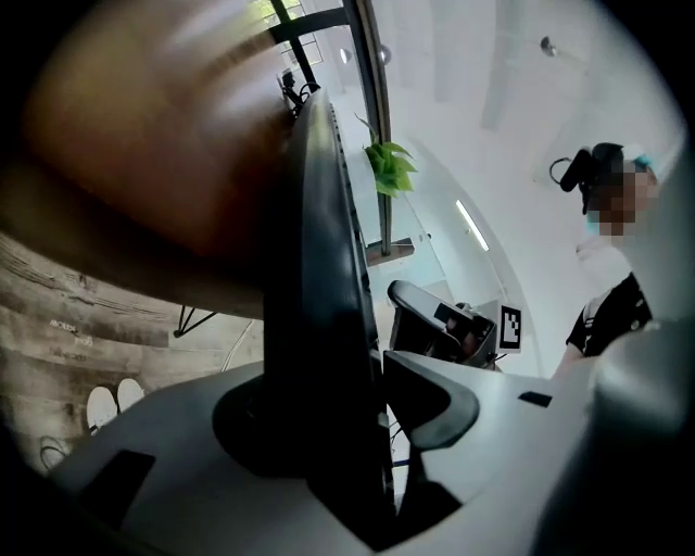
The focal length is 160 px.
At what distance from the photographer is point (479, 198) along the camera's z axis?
5.142 ft

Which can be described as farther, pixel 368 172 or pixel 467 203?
pixel 467 203

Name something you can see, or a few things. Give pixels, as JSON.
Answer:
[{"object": "keyboard", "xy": [325, 272]}]

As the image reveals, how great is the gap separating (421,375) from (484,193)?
249.4cm

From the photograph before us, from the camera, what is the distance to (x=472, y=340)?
0.15 metres

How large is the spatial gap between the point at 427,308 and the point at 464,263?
3.61m

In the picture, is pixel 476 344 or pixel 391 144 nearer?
pixel 476 344

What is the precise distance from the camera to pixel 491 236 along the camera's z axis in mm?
1456

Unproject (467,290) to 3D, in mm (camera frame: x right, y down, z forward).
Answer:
(2457, 346, 2858)

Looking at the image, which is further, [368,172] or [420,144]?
[420,144]

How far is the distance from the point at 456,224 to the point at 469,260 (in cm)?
79.1

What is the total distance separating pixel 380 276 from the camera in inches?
142.27

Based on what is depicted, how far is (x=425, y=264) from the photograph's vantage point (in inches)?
137.54

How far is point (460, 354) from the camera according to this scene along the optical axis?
0.514ft

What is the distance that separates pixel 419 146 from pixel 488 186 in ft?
4.11

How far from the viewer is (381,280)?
11.753 ft

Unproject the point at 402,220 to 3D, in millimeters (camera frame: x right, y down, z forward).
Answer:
(1416, -1318, 3882)

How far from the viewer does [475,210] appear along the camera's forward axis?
1582 millimetres
